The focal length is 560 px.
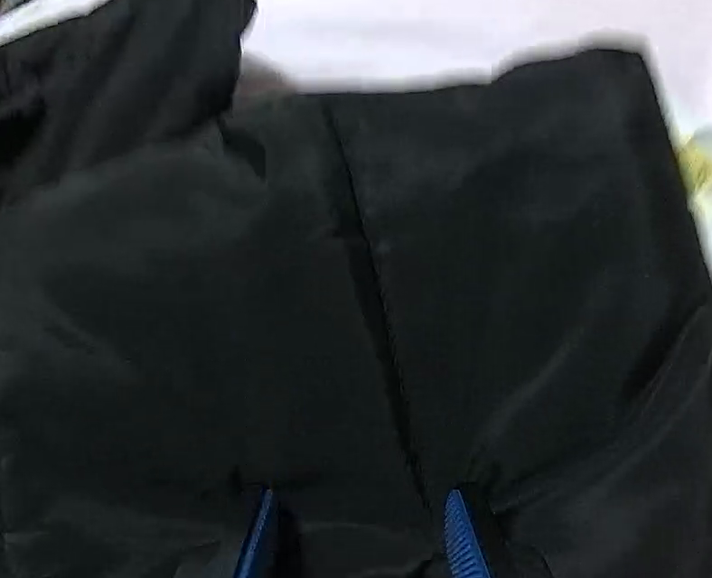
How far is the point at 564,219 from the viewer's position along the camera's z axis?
11.9 cm

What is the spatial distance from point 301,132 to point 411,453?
8.4cm

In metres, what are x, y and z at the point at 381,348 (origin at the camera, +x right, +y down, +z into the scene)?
(0.006, 0.013, 0.119)

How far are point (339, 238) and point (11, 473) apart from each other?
0.096 metres

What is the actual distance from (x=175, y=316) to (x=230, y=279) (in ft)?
0.049

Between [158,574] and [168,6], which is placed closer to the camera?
[158,574]

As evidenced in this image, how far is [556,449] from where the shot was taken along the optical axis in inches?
4.08

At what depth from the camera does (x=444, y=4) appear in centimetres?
29.6

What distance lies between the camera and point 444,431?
11.5 cm

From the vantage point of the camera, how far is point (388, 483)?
0.366ft

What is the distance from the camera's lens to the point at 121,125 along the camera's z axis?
0.204m

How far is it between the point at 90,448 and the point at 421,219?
92mm

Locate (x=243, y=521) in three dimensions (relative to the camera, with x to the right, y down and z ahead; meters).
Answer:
(-0.021, 0.042, 0.093)

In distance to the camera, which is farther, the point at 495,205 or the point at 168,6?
the point at 168,6

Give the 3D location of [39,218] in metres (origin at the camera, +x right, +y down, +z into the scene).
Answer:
(-0.084, -0.021, 0.131)

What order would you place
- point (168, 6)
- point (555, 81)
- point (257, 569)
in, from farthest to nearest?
point (168, 6), point (555, 81), point (257, 569)

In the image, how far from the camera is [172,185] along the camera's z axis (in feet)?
0.436

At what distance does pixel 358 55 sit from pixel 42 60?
0.222 meters

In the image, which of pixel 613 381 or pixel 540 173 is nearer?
pixel 613 381

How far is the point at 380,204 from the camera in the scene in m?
0.128

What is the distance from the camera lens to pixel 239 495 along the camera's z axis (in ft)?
0.373

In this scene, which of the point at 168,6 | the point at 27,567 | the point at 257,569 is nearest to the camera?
the point at 257,569

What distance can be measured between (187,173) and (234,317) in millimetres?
42
